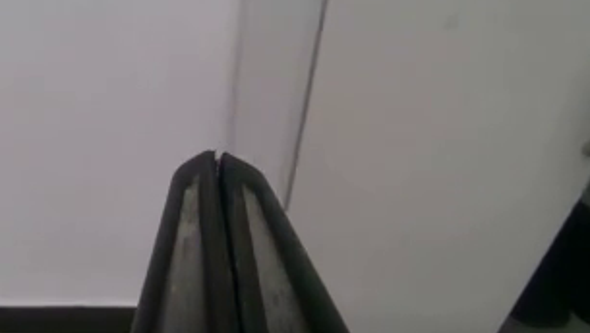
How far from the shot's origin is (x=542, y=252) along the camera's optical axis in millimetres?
658

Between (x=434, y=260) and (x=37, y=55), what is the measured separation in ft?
1.658

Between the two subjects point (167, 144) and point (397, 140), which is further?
point (167, 144)

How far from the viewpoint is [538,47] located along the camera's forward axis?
497mm

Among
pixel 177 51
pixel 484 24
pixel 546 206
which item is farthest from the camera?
pixel 177 51

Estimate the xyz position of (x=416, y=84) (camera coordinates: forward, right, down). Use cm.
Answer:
(49.4, 8.4, -5.9)

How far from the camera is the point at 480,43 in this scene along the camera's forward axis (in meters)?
0.484

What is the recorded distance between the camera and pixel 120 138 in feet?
2.733

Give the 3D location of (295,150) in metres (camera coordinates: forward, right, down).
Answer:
(0.507, -0.003, -0.013)

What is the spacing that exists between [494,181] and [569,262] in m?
0.356

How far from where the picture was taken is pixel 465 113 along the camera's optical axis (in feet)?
1.714

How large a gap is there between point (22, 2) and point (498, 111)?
51.6 centimetres

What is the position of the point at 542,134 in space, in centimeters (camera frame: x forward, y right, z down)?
(55.4, 19.0, -2.4)

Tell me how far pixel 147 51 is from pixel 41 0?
137 mm

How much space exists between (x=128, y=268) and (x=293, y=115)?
0.596 m

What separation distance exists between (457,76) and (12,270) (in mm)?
771

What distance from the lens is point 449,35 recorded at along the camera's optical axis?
473mm

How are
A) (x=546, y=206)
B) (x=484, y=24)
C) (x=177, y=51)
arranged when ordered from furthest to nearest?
(x=177, y=51) → (x=546, y=206) → (x=484, y=24)

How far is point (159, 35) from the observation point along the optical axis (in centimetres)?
75.3

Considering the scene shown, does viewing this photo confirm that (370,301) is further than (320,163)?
Yes

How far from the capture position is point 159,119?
82.6 cm

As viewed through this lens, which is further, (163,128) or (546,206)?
(163,128)

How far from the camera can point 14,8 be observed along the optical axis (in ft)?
2.299
